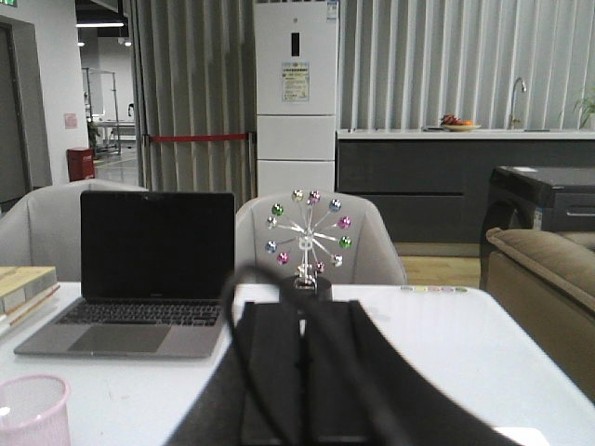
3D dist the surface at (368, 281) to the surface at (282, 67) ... 2576 millimetres
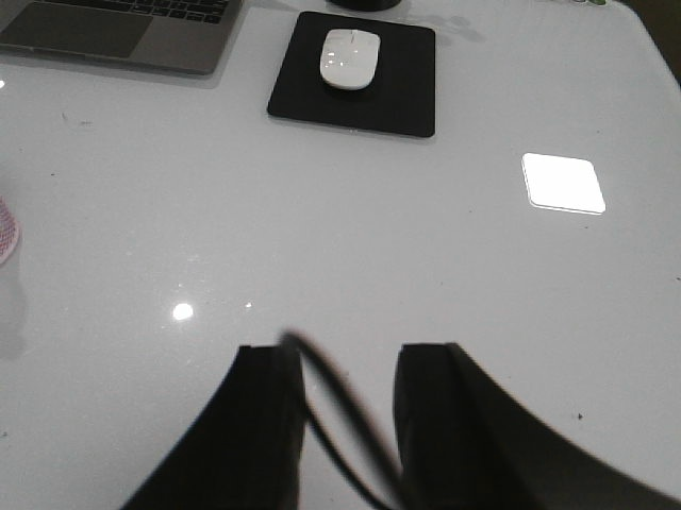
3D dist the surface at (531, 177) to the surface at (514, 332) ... 171 millimetres
